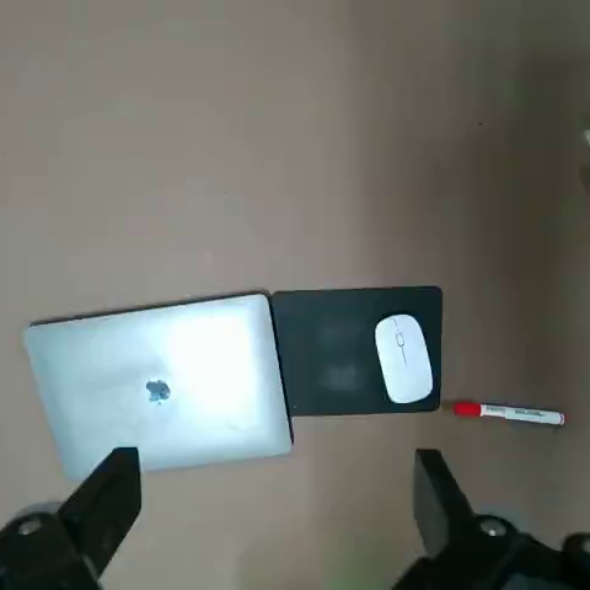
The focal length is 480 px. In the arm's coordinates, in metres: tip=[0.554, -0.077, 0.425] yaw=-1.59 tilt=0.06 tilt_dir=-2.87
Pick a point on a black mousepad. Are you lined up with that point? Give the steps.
Black mousepad: pixel (332, 374)
Going straight down, the gripper lands at: (299, 280)
Offset right in the image: about 0.040 m
Offset up in the image: about -0.119 m
Image right, in the arm's axes = (cos(yaw), sin(yaw)) = (cos(-1.59), sin(-1.59)) = (-0.019, -1.000)
Image up, in the arm's axes = (-sin(yaw), cos(yaw)) = (1.000, -0.019)
Move = offset right * image right + offset up * image up = 0.040 * (-0.019, -1.000) + (-0.119) * (1.000, -0.019) = (-0.120, -0.038) m
Target = tip + move = (0.554, -0.077) + (-0.120, -0.038) = (0.434, -0.115) m
Distance to move = sqrt((-0.120)^2 + (-0.038)^2) = 0.126 m
Lined up (within 0.02 m)? 0.126 >= 0.02, so no
